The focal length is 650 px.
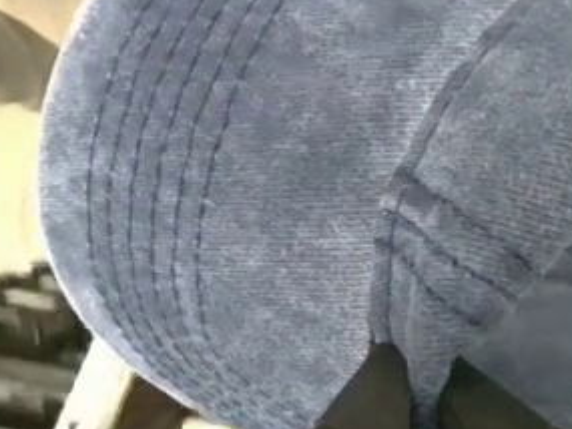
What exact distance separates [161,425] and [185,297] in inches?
11.68

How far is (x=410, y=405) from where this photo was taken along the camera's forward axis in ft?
0.256

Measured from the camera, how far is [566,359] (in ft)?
0.391

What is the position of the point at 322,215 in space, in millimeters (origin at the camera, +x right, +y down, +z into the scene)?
(7, 0, 118)

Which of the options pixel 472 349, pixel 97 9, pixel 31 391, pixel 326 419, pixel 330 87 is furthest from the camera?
pixel 31 391

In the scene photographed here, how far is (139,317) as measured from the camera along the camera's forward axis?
0.146 m

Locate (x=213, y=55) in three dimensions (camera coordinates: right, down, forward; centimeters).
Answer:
(-1.4, -3.1, 13.1)

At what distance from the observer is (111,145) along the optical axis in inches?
5.34

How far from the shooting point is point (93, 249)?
14.3 cm

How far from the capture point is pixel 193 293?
5.28 inches

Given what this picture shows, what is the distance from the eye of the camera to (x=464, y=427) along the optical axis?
0.234 feet

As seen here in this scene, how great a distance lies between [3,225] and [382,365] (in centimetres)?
165.6

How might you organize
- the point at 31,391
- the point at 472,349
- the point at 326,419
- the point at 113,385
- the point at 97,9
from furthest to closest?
the point at 31,391 > the point at 113,385 > the point at 97,9 > the point at 472,349 > the point at 326,419

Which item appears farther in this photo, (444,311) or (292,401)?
(292,401)

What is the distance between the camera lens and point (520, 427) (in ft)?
0.227

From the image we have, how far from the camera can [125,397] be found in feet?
1.291

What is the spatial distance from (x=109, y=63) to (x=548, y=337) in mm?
103

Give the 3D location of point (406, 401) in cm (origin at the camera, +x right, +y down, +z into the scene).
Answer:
(1.5, 2.4, 7.9)

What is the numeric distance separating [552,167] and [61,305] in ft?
1.702

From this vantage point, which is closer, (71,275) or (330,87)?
(330,87)

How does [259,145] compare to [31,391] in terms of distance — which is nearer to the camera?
[259,145]

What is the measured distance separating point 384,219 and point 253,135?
0.106 feet
